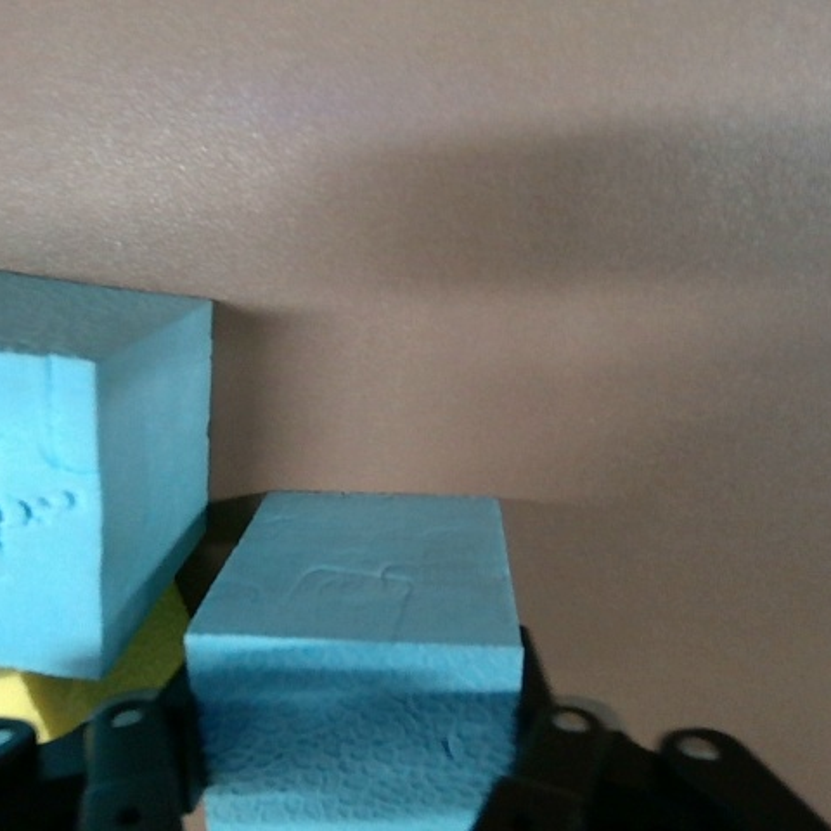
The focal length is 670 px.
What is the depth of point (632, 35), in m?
0.137
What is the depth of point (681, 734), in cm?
10.8
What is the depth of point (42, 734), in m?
0.124
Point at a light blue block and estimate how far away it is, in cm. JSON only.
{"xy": [354, 639], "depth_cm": 11.8}
